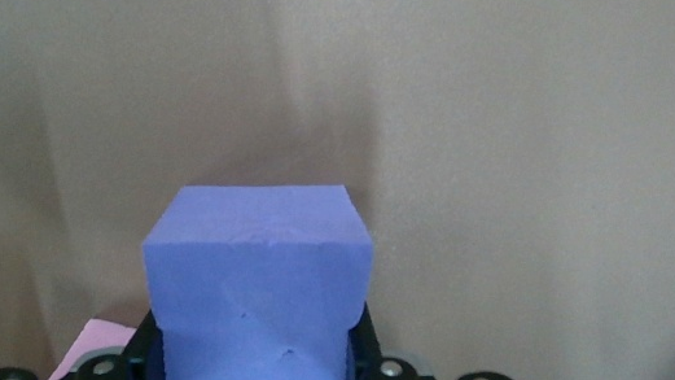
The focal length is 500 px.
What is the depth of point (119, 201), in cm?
18.7
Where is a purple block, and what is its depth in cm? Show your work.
Position in the image: (257, 270)
Edge pixels: (156, 317), (358, 317)
Apparent span = 358 - 156 = 202 px
Actual span ≈ 5.3 cm
Distance from the camera = focal length · actual span / apparent span = 500 · 5.3 / 202 = 13.1 cm
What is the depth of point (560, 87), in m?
0.182
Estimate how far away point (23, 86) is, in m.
0.178
